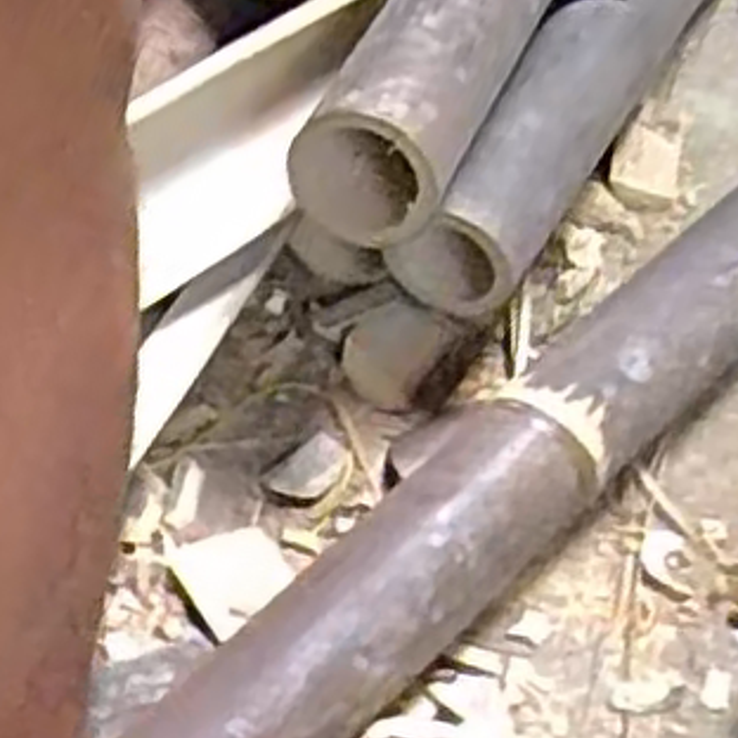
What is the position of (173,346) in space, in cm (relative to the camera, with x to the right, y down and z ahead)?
(-8.8, -1.0, 66.8)

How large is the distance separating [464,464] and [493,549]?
44 millimetres

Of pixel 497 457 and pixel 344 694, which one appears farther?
pixel 497 457

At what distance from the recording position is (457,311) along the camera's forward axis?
29.22 inches

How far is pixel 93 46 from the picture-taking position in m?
0.29

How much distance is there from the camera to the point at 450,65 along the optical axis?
2.121 feet

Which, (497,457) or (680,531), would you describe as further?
(680,531)

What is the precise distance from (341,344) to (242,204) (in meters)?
0.09

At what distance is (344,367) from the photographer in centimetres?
76.1

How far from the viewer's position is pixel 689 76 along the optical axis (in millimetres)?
938

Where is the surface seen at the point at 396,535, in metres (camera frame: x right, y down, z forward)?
(0.011, 0.069, 0.621)

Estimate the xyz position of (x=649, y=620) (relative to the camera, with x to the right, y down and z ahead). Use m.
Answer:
(0.125, 0.113, 0.681)

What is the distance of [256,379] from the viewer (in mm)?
743

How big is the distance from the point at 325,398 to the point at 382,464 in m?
0.05

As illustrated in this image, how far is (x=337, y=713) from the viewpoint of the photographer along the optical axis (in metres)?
0.57

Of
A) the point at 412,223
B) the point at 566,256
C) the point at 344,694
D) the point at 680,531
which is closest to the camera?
the point at 344,694

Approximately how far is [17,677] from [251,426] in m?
0.36

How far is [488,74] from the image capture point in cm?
65.3

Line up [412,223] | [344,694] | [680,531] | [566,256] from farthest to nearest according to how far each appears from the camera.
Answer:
[566,256] > [680,531] > [412,223] > [344,694]

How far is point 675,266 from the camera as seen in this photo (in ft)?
2.42

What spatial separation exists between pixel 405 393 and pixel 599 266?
131mm

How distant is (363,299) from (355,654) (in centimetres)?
23.2
